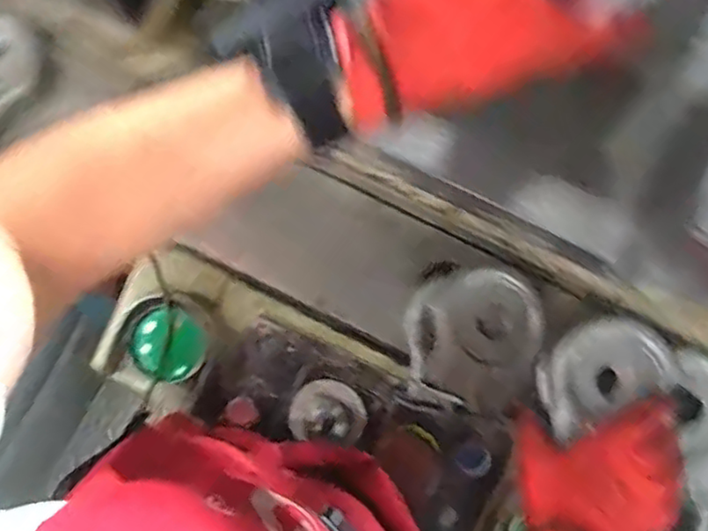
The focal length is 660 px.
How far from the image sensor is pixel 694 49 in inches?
18.01

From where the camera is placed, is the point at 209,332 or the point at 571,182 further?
the point at 209,332

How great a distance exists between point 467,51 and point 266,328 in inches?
14.51

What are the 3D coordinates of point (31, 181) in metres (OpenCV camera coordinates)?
(-0.142, -0.037, 0.290)

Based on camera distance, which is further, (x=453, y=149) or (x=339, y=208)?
(x=339, y=208)

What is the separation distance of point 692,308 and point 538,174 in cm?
18.0

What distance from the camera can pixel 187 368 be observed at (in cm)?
57.5

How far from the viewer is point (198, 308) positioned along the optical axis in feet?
1.874

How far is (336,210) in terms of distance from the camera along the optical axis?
63.0cm

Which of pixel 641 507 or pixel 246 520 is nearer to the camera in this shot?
pixel 246 520

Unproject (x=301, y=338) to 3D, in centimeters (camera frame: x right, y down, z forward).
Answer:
(-4.7, 6.6, 59.3)

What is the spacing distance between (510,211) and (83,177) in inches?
12.32

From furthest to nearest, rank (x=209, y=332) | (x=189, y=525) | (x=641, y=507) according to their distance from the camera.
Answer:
1. (x=209, y=332)
2. (x=641, y=507)
3. (x=189, y=525)

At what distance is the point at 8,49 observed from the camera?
0.606 meters

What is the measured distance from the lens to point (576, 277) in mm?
543

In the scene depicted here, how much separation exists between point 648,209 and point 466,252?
17.9 centimetres

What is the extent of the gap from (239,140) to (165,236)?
0.225 ft

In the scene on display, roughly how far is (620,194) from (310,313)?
0.907ft

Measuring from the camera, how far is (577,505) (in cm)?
44.6

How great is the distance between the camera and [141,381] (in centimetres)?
60.8

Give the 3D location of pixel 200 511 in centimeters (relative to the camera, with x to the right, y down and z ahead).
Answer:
(-6.0, 9.6, 25.9)

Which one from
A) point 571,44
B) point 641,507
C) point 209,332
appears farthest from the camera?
point 209,332

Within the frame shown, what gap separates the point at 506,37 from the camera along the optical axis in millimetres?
277
